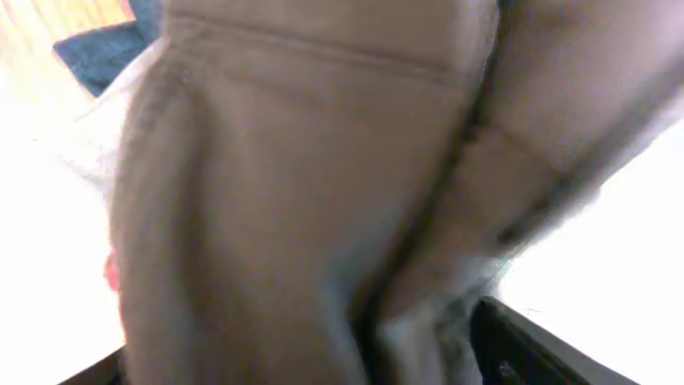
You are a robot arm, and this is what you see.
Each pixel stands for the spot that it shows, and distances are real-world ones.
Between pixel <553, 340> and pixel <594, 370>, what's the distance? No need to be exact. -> 10 mm
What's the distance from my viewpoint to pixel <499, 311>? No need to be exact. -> 81 mm
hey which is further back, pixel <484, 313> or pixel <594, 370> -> pixel <484, 313>
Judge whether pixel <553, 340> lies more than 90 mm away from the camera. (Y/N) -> N
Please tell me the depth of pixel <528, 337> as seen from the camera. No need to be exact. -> 70 mm
